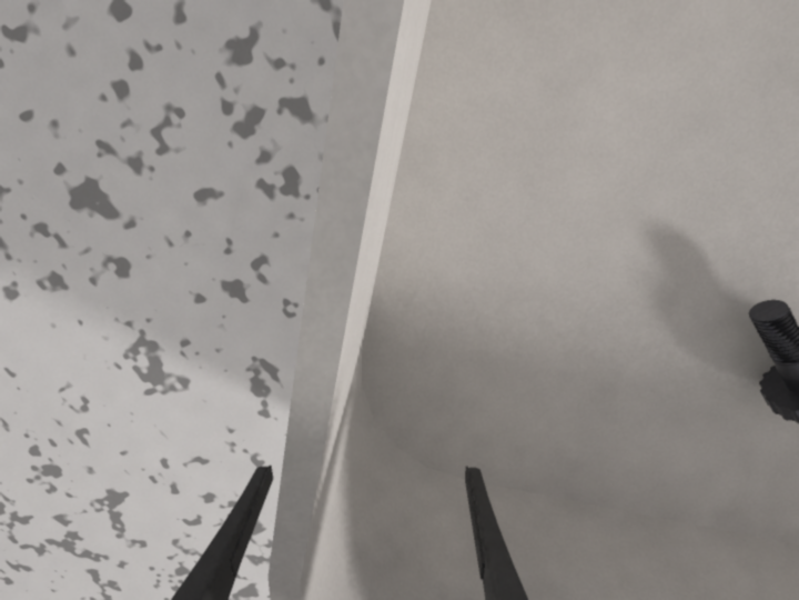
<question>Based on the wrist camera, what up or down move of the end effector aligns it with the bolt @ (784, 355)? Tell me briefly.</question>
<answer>Target offset 2.4 cm up.</answer>
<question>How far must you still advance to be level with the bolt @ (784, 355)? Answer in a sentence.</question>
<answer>It's 1.7 cm.</answer>
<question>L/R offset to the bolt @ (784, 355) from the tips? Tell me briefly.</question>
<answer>Something like 10.3 cm to the right.</answer>
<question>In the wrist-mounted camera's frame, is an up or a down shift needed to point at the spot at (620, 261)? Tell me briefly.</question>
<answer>Up, in its own frame.</answer>
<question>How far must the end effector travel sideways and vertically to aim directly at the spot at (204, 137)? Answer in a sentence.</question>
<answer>That's 4.2 cm to the left and 7.4 cm up.</answer>
